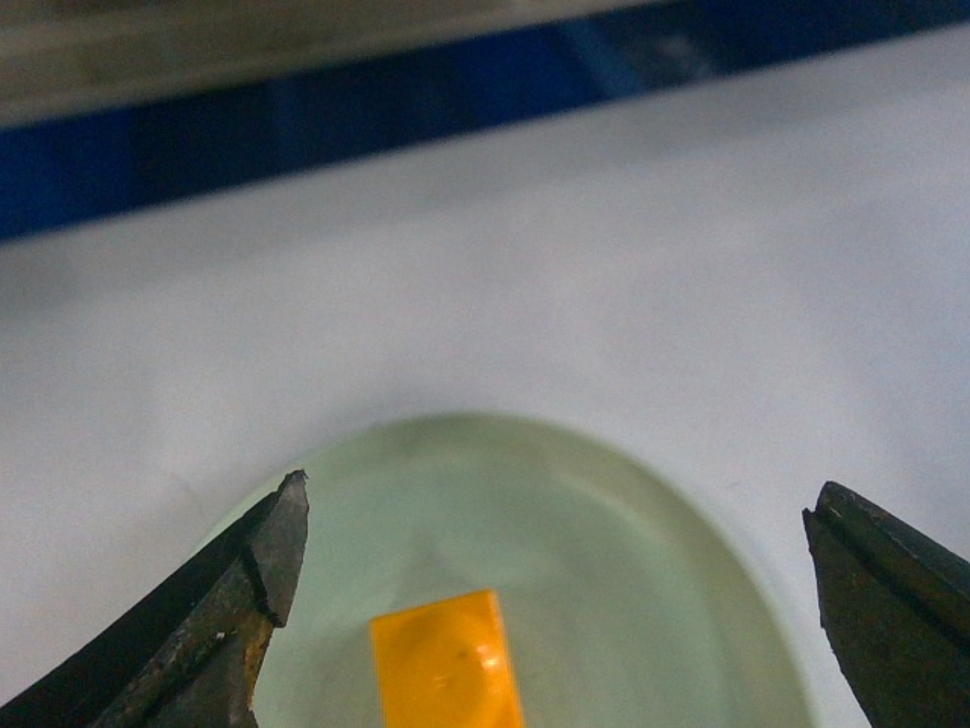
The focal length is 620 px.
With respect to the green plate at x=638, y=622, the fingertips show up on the left side of the frame.
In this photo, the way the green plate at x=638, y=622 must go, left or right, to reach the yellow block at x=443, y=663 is left.
